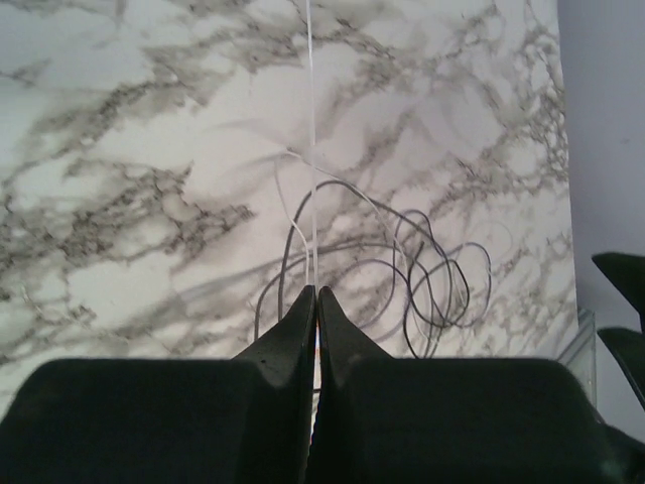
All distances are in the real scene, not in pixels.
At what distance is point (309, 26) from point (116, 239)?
0.214m

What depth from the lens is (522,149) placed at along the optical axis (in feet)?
1.737

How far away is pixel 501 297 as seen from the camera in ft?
1.706

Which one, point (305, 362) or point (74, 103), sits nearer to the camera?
point (305, 362)

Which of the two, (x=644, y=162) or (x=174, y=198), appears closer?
(x=174, y=198)

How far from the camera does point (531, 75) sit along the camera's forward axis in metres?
0.531

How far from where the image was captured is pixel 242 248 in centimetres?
28.4

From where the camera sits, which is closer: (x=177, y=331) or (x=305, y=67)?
(x=177, y=331)

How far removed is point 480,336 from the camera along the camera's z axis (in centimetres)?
49.4

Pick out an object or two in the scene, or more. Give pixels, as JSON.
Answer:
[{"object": "zip tie", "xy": [311, 101]}]

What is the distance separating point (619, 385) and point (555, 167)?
494 millimetres

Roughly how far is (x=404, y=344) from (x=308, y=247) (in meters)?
0.161

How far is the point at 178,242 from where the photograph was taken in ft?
0.839

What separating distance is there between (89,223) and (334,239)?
0.182 meters

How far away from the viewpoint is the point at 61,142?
0.213m

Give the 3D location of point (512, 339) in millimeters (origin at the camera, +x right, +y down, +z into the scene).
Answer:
(265, 134, 547)

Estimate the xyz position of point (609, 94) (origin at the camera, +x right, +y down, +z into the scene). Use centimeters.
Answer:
(45.5, -23.6, 61.9)

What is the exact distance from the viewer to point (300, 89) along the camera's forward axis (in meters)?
0.305
